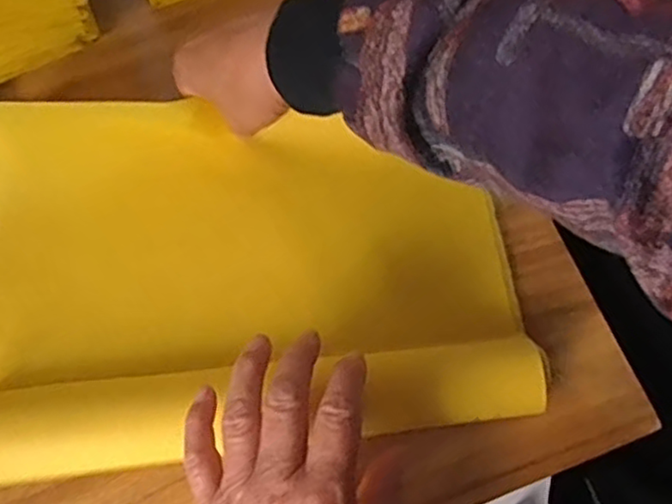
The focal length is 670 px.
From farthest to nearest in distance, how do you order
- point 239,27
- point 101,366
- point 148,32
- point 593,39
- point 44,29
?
point 148,32, point 44,29, point 101,366, point 239,27, point 593,39

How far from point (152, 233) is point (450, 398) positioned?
0.21m

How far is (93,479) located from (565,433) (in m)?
0.27

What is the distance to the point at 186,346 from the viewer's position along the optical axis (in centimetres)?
41.1

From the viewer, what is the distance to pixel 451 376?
1.254 feet

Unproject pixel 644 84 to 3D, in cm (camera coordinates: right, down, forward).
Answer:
(10.4, -5.6, 22.7)

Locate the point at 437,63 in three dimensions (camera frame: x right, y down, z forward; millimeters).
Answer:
(43, -80, 282)

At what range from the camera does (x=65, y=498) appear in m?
0.38

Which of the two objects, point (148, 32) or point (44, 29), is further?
point (148, 32)

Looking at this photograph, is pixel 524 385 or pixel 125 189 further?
pixel 125 189

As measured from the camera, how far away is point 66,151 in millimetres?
416

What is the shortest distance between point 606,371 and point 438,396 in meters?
0.10

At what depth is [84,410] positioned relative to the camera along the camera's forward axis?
388 mm

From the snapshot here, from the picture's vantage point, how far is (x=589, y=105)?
0.780 ft

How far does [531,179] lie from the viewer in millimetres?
274

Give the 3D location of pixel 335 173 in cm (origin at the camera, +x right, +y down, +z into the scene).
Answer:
(-0.1, -5.1, 42.6)

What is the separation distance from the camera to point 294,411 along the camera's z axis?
0.998 ft

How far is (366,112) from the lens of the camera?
299 mm

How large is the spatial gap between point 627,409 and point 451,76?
0.23 meters

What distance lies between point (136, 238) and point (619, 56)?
0.986 feet

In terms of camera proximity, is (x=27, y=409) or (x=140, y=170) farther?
(x=140, y=170)

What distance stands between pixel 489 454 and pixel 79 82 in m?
0.37

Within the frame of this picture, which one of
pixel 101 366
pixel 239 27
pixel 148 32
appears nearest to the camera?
pixel 239 27
